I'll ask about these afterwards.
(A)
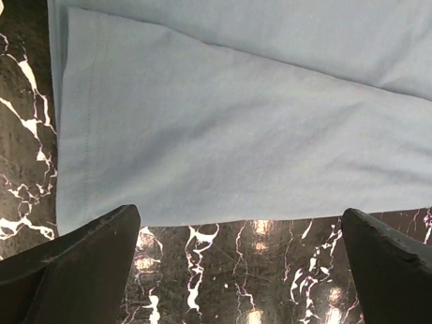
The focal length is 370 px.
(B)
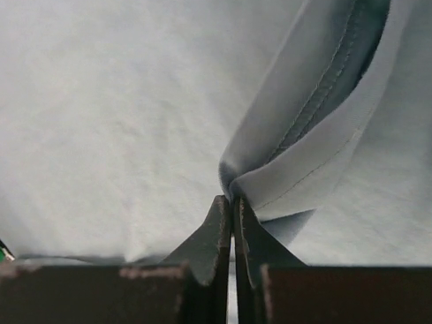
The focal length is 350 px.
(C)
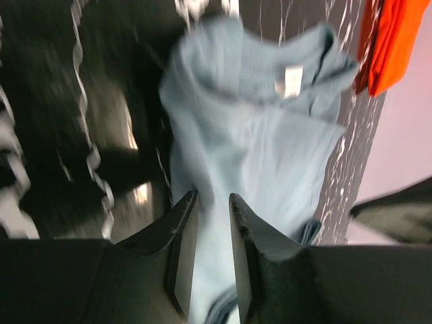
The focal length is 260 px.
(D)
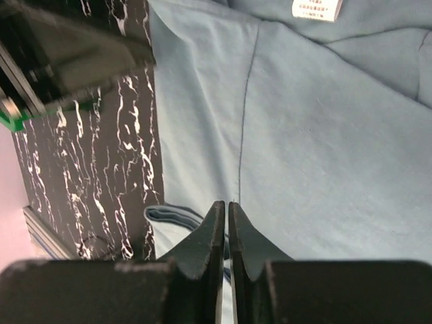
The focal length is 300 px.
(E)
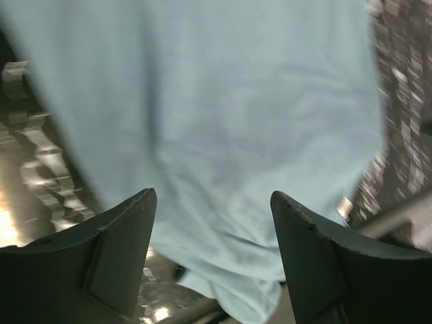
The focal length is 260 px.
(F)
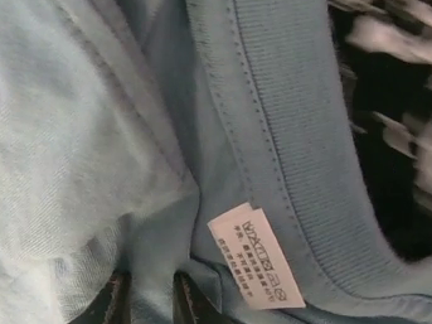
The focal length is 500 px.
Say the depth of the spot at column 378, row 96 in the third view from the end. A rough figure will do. The depth of the spot at column 378, row 96 in the third view from the end is 160 mm.
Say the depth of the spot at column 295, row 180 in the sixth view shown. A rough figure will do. The image puts the spot at column 295, row 180 in the sixth view shown at a depth of 117 mm.
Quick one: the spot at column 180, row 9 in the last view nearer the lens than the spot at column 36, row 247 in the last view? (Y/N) Y.
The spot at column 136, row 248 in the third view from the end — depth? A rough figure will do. The range from the camera to the spot at column 136, row 248 in the third view from the end is 413 mm.
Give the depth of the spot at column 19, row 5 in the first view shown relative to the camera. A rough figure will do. The distance between the lens and the spot at column 19, row 5 in the first view shown is 217 mm.
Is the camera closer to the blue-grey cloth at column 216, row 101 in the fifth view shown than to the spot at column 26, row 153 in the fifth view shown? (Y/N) N.
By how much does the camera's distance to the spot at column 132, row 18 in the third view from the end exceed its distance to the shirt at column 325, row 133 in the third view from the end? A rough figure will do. The camera's distance to the spot at column 132, row 18 in the third view from the end is greater than its distance to the shirt at column 325, row 133 in the third view from the end by 87 mm.
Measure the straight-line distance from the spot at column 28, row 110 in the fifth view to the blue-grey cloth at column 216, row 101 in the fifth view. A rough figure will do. The distance separating the spot at column 28, row 110 in the fifth view and the blue-grey cloth at column 216, row 101 in the fifth view is roughly 170 mm.
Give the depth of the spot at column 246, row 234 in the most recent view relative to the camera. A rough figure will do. In camera coordinates, the spot at column 246, row 234 in the most recent view has a depth of 125 mm.
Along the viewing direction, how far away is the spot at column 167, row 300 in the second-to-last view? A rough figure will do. The image puts the spot at column 167, row 300 in the second-to-last view at a depth of 285 mm.
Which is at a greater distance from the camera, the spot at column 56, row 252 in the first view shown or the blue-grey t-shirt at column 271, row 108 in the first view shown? In terms of distance to the camera, between the spot at column 56, row 252 in the first view shown and the blue-grey t-shirt at column 271, row 108 in the first view shown the larger belongs to the blue-grey t-shirt at column 271, row 108 in the first view shown.
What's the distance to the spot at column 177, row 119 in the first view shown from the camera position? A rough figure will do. Relative to the camera, the spot at column 177, row 119 in the first view shown sits at a depth of 265 mm.
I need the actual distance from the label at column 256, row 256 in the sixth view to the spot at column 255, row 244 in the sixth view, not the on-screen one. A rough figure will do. In the real scene, the label at column 256, row 256 in the sixth view and the spot at column 255, row 244 in the sixth view are separated by 4 mm, point to point.
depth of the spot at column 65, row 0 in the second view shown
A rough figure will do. The camera sees the spot at column 65, row 0 in the second view shown at a depth of 201 mm.
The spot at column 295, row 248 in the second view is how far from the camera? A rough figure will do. Relative to the camera, the spot at column 295, row 248 in the second view sits at a depth of 188 mm.
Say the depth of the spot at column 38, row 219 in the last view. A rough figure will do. Seen from the camera, the spot at column 38, row 219 in the last view lies at a depth of 134 mm.
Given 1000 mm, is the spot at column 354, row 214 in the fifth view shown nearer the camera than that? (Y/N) Y.
